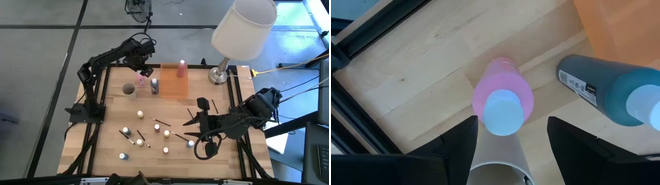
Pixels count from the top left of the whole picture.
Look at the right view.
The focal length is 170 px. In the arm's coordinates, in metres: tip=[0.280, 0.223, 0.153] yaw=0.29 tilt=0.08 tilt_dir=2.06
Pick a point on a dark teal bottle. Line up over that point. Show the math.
Dark teal bottle: pixel (609, 87)
Going straight down, the gripper lands at: (512, 123)
Offset right in the image ≈ 0.079 m
Offset up in the image ≈ 0.017 m
Image right, in the arm's axes = (cos(yaw), sin(yaw)) = (cos(0.29), sin(0.29)) = (0.958, 0.286)
Image up, in the arm's axes = (-sin(yaw), cos(yaw)) = (-0.286, 0.958)
Move = offset right × image right + offset up × image up = 0.079 × (0.958, 0.286) + 0.017 × (-0.286, 0.958) = (0.071, 0.039) m
Target = tip + move = (0.280, 0.223) + (0.071, 0.039) = (0.351, 0.262) m
Distance to move = √(0.071² + 0.039²) = 0.081 m
Lined up before moving (within 0.02 m)? 0.081 ≥ 0.02, so no
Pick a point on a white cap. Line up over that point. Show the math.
White cap: pixel (503, 103)
Going straight down, the gripper lands at: (512, 123)
Offset right in the image ≈ -0.006 m
Offset up in the image ≈ 0.014 m
Image right, in the arm's axes = (cos(yaw), sin(yaw)) = (cos(0.29), sin(0.29)) = (0.958, 0.286)
Image up, in the arm's axes = (-sin(yaw), cos(yaw)) = (-0.286, 0.958)
Move = offset right × image right + offset up × image up = -0.006 × (0.958, 0.286) + 0.014 × (-0.286, 0.958) = (-0.010, 0.012) m
Target = tip + move = (0.280, 0.223) + (-0.010, 0.012) = (0.270, 0.235) m
Distance to move = √((-0.010)² + 0.012²) = 0.016 m
Lined up before moving (within 0.02 m)? 0.016 < 0.02, so yes
